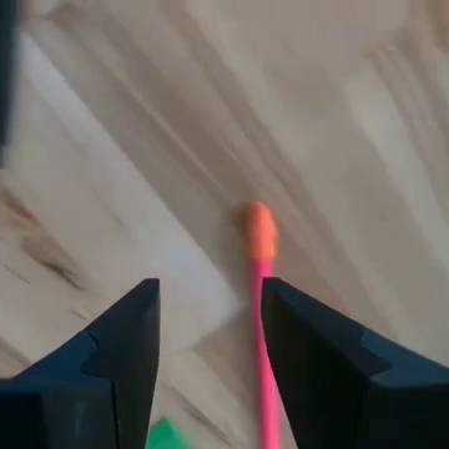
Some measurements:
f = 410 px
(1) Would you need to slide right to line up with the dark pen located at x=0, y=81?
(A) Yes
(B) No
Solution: B
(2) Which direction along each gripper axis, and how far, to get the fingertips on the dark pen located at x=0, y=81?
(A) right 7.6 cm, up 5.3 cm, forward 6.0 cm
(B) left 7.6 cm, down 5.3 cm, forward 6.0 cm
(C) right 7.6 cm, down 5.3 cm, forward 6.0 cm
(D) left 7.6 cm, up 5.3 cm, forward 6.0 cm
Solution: D
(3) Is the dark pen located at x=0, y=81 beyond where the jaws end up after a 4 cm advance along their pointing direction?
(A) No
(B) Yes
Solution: B
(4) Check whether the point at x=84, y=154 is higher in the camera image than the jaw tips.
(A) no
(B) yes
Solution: B
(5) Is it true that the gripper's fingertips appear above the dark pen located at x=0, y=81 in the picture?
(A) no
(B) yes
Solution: A
